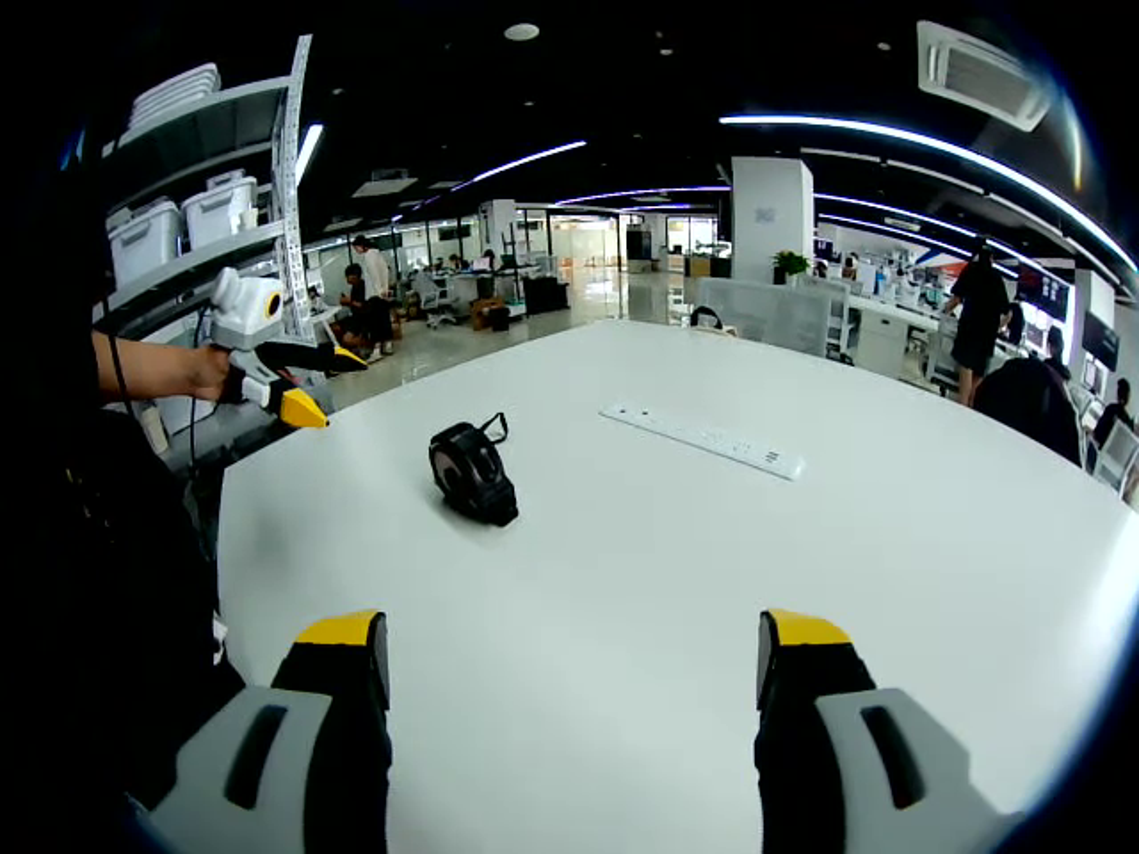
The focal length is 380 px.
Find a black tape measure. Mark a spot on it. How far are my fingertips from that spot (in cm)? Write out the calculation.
Where the fingertips would meet: at (587, 611), depth ≈ 12.5 cm
Black tape measure: at (468, 470), depth ≈ 33.4 cm
Ahead = object depth - fingertip depth = 33.4 - 12.5 = 20.9 cm
Right of the fingertips ≈ -10.2 cm
Down from the fingertips ≈ -3.3 cm
Total distance = sqrt(ahead^2 + right^2 + down^2) = sqrt(20.9^2 + (-10.2)^2 + (-3.3)^2) = 23.5 cm
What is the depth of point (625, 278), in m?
5.237
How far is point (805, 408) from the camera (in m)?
0.547
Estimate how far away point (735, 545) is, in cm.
30.9
